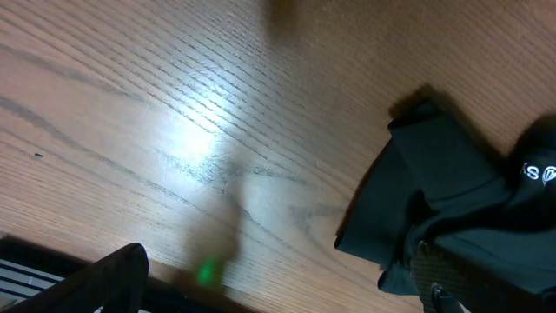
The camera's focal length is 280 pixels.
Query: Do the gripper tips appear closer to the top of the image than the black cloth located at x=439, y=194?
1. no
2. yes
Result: 1
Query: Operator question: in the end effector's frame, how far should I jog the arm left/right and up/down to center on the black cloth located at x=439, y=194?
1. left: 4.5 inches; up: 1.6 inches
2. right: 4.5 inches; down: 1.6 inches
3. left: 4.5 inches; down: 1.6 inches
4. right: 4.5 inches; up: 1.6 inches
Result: 2
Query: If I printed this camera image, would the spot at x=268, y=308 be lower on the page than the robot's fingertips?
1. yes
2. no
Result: 1
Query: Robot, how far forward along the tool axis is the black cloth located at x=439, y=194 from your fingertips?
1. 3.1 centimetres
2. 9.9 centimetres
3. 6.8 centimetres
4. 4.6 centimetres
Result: 2
